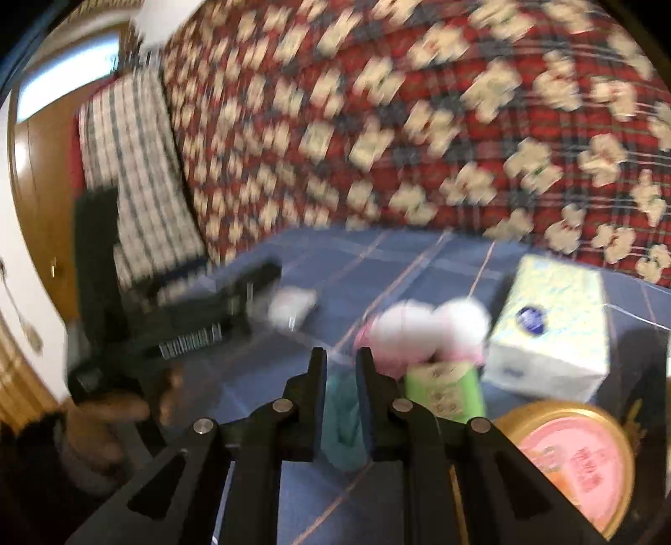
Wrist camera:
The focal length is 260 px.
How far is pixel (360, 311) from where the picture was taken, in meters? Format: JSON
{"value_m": 0.275}

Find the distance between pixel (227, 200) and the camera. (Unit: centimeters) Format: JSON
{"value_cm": 72.9}

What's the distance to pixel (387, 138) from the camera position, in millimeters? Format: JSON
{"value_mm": 329}

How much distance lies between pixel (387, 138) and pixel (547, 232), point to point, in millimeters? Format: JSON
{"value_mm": 271}

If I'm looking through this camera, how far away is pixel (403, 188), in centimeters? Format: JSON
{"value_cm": 37.3}

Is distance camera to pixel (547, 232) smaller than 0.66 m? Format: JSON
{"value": true}

